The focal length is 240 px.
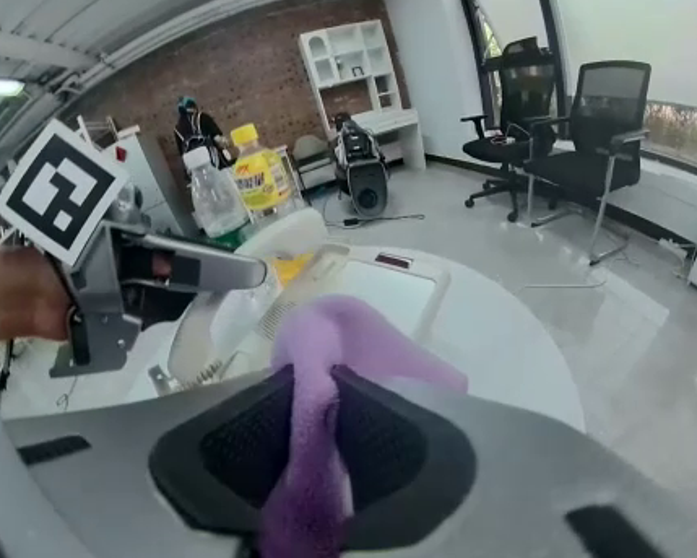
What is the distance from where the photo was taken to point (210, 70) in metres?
2.065

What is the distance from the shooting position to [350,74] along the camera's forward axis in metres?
2.391

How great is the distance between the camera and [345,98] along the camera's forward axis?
2618 mm

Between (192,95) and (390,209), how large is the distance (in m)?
2.815

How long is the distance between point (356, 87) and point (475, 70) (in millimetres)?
1436

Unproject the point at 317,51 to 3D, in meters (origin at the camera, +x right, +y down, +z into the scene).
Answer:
(-0.283, -2.586, 2.097)

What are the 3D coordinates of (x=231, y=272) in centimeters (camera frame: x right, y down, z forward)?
(-8.9, -0.4, 17.5)

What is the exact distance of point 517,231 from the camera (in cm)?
142.3

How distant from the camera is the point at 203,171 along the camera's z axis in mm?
268

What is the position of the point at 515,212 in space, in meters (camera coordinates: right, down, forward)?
(1.144, -0.419, 1.484)

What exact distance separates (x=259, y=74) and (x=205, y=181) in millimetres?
3214

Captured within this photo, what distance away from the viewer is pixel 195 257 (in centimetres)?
15.4

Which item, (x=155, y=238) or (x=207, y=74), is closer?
(x=155, y=238)

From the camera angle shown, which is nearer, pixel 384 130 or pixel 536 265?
pixel 536 265

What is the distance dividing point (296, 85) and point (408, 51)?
1509 mm

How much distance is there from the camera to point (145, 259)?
137mm

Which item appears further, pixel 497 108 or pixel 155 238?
pixel 497 108

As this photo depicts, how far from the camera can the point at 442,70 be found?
6.739ft

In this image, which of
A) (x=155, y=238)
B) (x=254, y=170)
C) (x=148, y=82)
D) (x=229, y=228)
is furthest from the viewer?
(x=148, y=82)

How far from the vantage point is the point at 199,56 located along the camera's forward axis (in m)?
1.917

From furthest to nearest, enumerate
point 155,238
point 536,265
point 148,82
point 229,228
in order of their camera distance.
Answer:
point 148,82 → point 536,265 → point 229,228 → point 155,238

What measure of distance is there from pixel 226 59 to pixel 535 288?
3708mm

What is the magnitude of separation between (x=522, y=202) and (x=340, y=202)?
174.6 cm
